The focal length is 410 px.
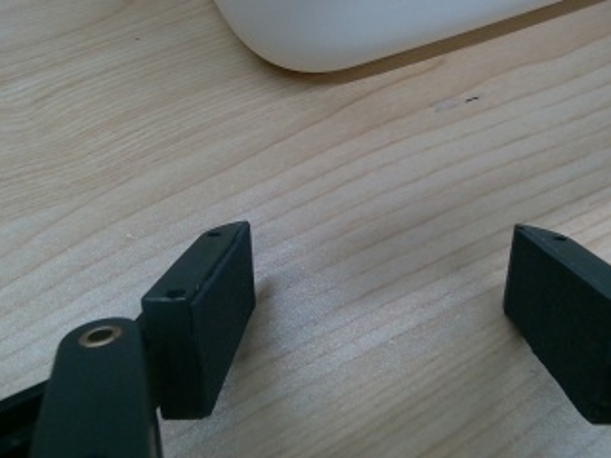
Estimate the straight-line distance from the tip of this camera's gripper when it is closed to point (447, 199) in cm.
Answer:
2.8

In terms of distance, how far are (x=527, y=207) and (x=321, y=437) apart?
0.08m

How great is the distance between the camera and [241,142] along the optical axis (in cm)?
13.4

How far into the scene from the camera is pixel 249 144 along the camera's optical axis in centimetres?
13.3

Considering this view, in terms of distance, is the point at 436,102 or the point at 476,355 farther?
the point at 436,102

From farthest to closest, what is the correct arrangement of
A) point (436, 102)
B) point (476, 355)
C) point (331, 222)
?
point (436, 102) > point (331, 222) > point (476, 355)

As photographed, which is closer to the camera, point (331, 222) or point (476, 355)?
point (476, 355)

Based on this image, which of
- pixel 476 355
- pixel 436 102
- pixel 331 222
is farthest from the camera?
pixel 436 102

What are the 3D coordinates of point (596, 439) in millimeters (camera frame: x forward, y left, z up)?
(85, -64, -46)

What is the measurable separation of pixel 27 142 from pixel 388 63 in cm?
12.4

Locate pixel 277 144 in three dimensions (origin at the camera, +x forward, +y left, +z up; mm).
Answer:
(132, 8, 27)

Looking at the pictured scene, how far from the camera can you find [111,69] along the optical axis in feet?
0.51

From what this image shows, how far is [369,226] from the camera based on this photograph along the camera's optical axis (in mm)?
116

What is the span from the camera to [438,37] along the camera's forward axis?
13.8cm

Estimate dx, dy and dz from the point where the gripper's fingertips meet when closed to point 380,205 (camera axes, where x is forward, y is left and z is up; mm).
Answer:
(7, -2, 13)

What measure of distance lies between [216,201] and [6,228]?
59 mm

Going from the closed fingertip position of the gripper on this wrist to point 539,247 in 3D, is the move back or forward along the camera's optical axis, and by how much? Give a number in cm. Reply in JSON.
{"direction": "back", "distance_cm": 3.7}

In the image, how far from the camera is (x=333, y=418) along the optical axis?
0.09 metres

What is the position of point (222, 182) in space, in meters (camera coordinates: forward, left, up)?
(0.126, 0.025, 0.014)

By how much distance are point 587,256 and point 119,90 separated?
149 mm

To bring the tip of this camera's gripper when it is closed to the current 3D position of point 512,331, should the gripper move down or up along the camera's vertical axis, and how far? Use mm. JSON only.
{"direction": "down", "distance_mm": 19}

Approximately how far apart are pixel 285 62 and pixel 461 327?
9.7cm

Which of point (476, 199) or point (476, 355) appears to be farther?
point (476, 199)

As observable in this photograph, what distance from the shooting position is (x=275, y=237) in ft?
0.38

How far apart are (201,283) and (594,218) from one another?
0.11m

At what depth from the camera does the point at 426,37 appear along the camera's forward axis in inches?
5.35

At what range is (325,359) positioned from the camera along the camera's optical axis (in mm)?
98
